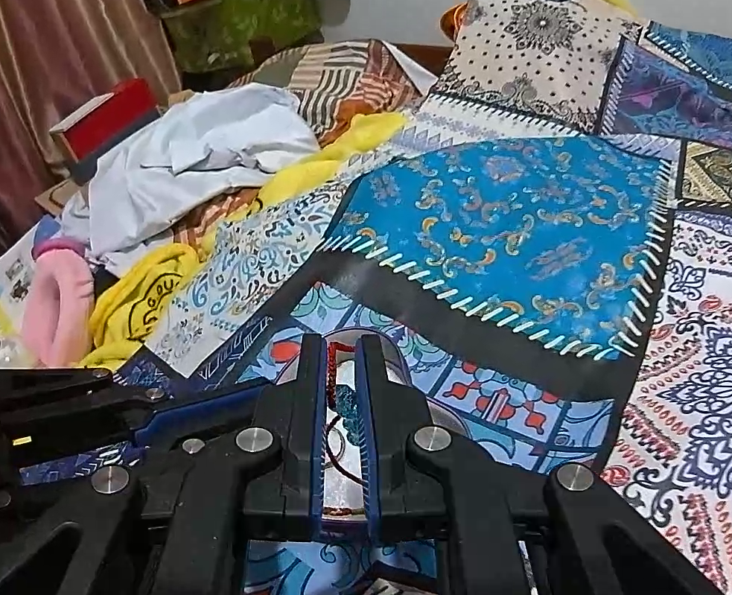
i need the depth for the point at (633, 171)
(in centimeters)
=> 34.9
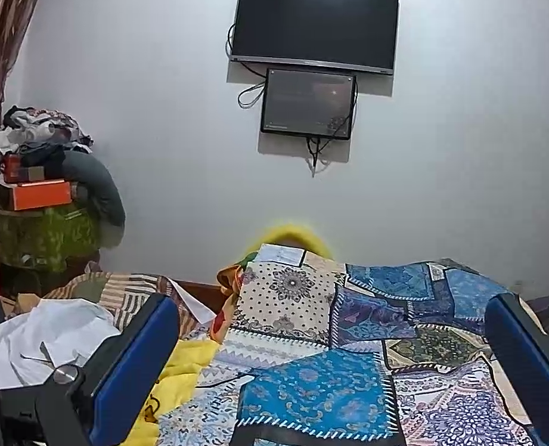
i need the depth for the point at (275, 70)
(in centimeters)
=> 152.0
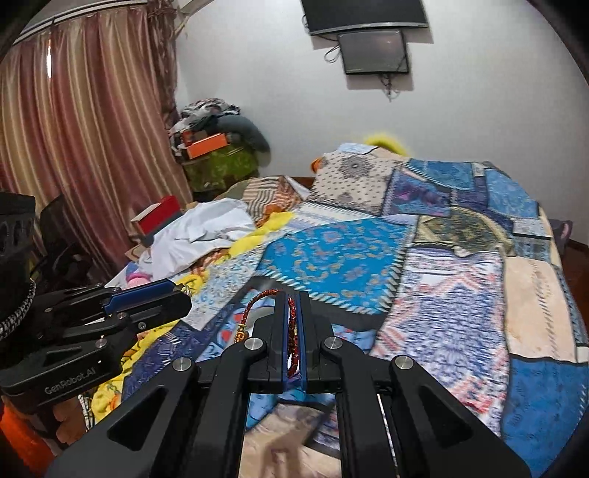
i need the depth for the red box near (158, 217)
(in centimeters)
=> 108.0
